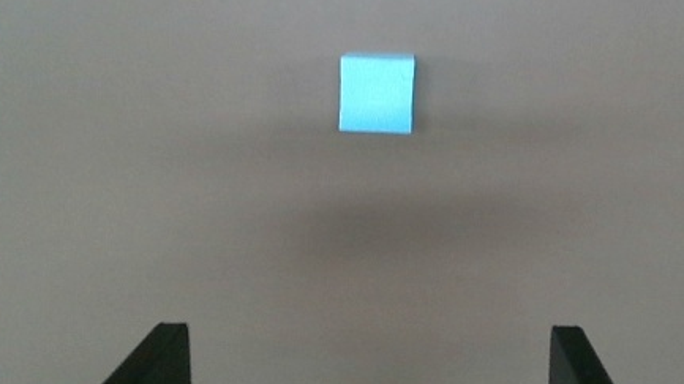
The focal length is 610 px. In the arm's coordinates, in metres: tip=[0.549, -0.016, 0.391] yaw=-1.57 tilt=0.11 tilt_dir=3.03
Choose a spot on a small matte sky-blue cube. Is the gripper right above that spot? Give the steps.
Small matte sky-blue cube: pixel (376, 82)
Spot straight below the gripper: (403, 94)
Offset right in the picture ~ -0.023 m
Offset up in the picture ~ 0.010 m
Picture right, in the arm's axes = (cos(yaw), sin(yaw)) = (cos(-1.57), sin(-1.57)) = (0.001, -1.000)
Picture up, in the arm's axes = (-sin(yaw), cos(yaw)) = (1.000, 0.001)
Move = offset right * picture right + offset up * picture up = -0.023 * (0.001, -1.000) + 0.010 * (1.000, 0.001) = (0.010, 0.023) m
Target = tip + move = (0.549, -0.016) + (0.010, 0.023) = (0.559, 0.007) m
Length of the move = sqrt(0.010**2 + 0.023**2) = 0.025 m
Lined up (within 0.02 m)? 0.025 >= 0.02, so no
